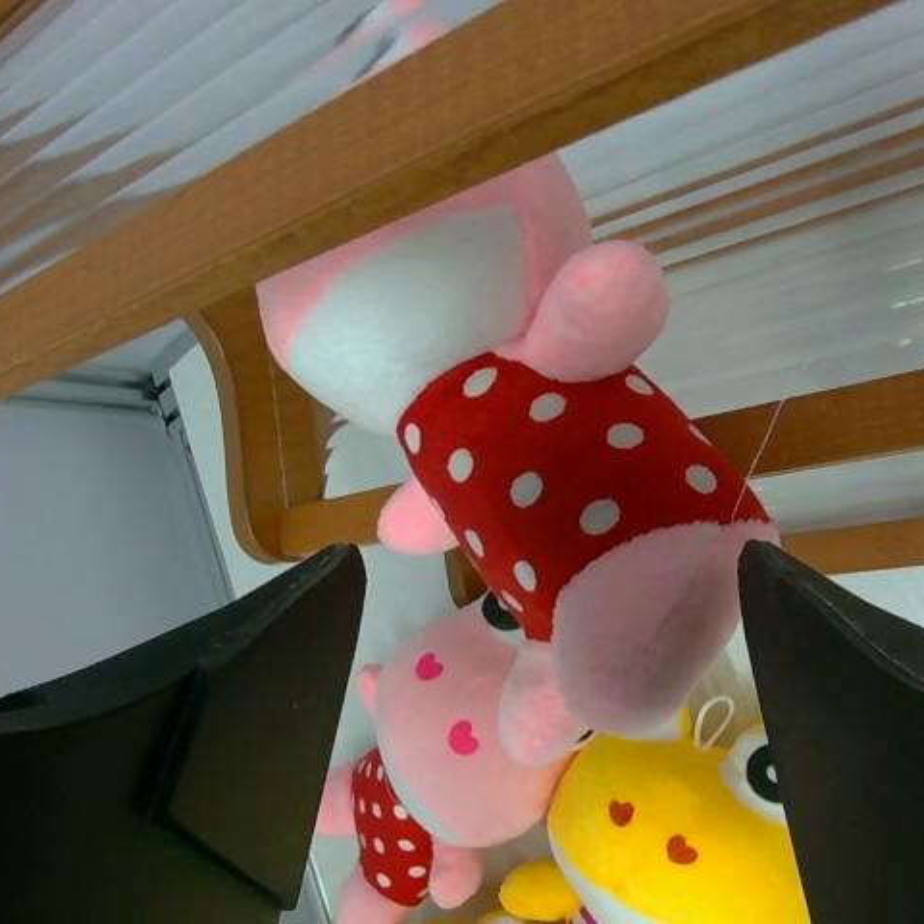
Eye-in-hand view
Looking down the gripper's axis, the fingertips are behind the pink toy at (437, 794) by 1.0 inches.
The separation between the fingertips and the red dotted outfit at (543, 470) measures 1.0 inches.
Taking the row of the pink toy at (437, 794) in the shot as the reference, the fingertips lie above it.
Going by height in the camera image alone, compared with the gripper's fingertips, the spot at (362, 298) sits higher.
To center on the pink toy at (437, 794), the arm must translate left.
